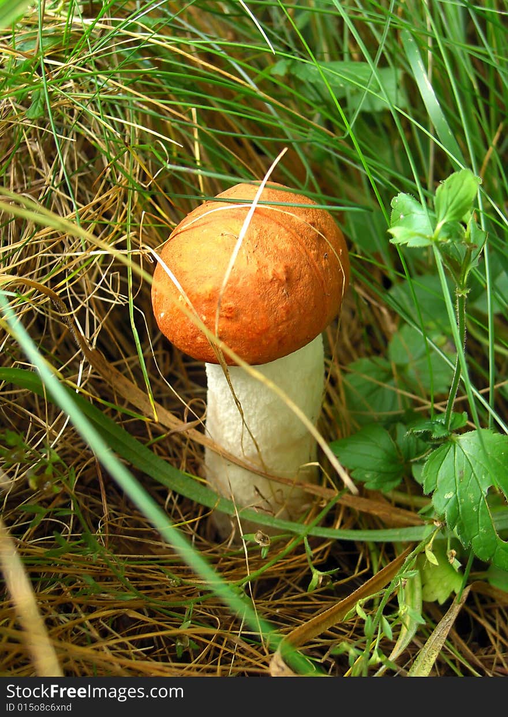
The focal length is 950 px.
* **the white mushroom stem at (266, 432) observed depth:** 30.6 centimetres
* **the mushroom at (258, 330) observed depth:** 26.0 centimetres
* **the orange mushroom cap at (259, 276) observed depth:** 25.8 centimetres
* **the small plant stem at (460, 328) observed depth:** 25.3 centimetres
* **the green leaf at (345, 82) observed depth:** 33.4 centimetres
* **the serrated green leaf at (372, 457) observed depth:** 31.2 centimetres
